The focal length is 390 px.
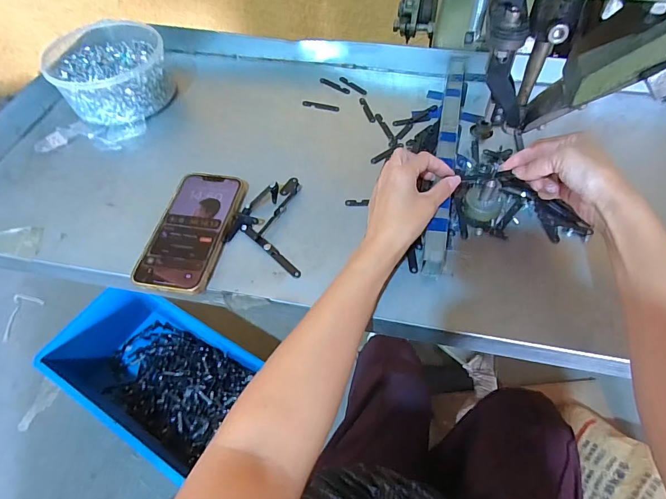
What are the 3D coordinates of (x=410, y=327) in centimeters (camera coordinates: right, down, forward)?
(7.4, 7.3, 36.4)

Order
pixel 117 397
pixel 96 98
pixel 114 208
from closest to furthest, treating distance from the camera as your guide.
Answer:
pixel 114 208 → pixel 96 98 → pixel 117 397

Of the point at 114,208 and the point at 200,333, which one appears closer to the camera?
the point at 114,208

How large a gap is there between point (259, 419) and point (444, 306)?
193 millimetres

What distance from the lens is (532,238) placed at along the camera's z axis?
401 mm

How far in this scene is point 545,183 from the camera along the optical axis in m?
0.372

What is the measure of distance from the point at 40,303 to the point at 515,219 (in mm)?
1481

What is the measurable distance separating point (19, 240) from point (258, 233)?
258mm

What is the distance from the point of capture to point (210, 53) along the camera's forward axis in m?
0.627

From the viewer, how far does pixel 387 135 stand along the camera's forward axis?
0.502 m

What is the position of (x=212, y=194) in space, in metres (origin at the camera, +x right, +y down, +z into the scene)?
(-0.133, -0.062, 0.446)

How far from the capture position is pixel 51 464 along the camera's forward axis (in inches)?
41.34

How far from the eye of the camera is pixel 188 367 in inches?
43.99

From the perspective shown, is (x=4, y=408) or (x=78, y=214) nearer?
(x=78, y=214)

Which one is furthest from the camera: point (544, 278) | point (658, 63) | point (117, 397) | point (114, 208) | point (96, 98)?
point (117, 397)

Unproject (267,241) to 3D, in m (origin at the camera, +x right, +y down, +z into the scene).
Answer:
(-0.068, -0.009, 0.414)

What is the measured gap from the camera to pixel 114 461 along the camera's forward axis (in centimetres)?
104.3

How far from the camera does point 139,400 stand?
1110 mm

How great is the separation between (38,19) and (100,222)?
5.237 ft

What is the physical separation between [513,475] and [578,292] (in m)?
0.221

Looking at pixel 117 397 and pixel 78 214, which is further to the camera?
pixel 117 397

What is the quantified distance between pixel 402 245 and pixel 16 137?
20.80 inches

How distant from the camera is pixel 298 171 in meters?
0.478
